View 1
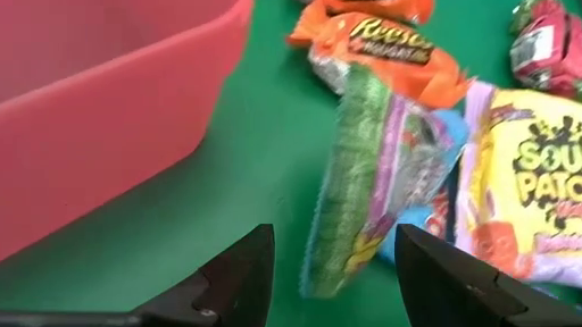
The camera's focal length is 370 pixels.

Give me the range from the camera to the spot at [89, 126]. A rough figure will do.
Approx. 7 centimeters
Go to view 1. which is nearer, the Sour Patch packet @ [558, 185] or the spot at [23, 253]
The spot at [23, 253]
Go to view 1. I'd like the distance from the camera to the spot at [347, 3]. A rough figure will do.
Approx. 16 centimeters
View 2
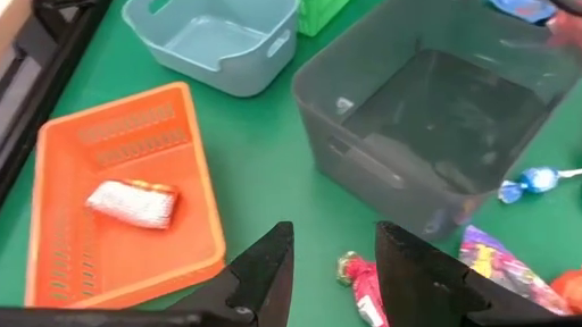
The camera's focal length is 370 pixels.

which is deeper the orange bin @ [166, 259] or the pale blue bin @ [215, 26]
The pale blue bin
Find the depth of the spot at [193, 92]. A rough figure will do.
Approx. 36 centimeters
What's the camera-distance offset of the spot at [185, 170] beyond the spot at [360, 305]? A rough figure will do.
Approx. 9 centimeters
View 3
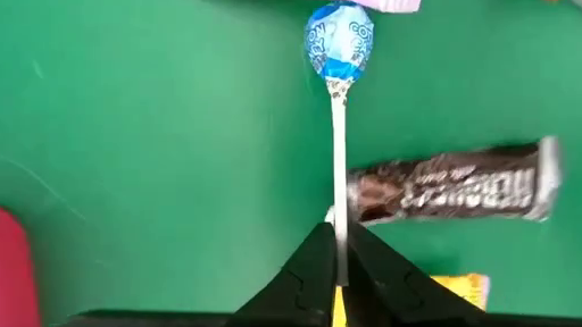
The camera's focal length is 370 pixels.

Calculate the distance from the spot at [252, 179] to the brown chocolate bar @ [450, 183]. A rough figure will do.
Approx. 7 centimeters
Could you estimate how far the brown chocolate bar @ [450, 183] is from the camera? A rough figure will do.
Approx. 13 centimeters
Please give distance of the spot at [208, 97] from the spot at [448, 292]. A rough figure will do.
Approx. 11 centimeters
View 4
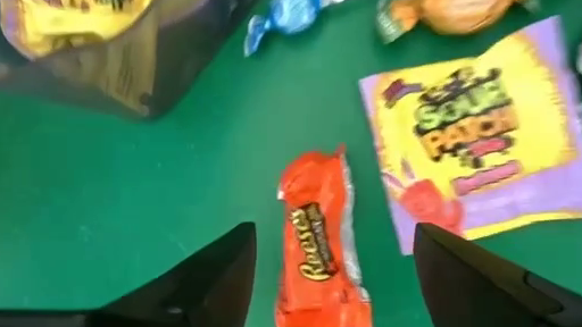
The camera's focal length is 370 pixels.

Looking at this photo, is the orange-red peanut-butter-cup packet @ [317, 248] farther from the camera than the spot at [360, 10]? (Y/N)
N
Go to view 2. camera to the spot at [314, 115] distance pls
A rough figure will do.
Approx. 23 centimeters
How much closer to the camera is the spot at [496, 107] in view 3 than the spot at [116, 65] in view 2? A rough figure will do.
25 centimeters
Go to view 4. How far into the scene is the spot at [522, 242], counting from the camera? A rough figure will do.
Approx. 15 centimeters
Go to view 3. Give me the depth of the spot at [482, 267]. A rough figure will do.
Approx. 15 centimeters
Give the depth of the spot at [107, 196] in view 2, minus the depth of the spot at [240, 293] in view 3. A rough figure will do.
12 centimeters
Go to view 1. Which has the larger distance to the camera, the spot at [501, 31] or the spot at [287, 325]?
The spot at [501, 31]
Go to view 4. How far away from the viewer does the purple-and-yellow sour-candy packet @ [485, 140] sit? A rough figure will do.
Approx. 15 centimeters
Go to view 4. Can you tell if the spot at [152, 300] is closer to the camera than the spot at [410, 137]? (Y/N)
Y
